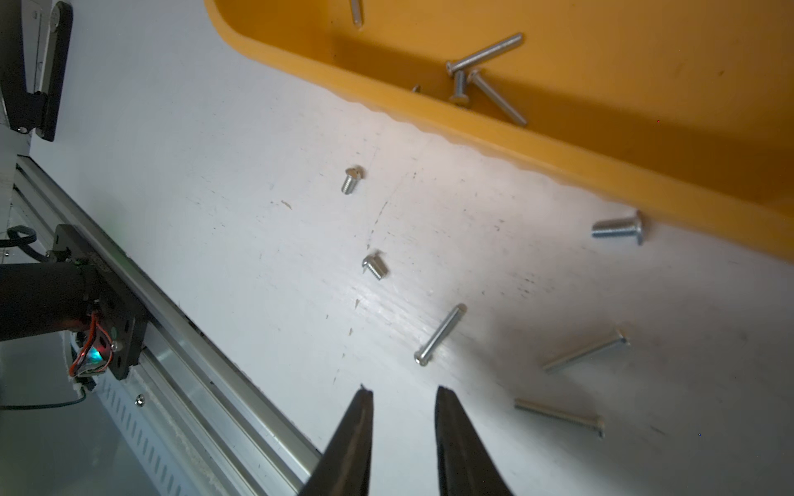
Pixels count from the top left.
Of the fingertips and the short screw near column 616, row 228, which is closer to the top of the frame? the short screw near column 616, row 228
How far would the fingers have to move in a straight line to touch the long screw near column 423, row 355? ~4.7cm
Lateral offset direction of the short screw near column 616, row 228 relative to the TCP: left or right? right
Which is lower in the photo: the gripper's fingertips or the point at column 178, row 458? the point at column 178, row 458
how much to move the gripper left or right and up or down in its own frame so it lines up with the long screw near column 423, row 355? 1.2cm right, 2.1cm down
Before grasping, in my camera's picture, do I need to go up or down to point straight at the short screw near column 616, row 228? up
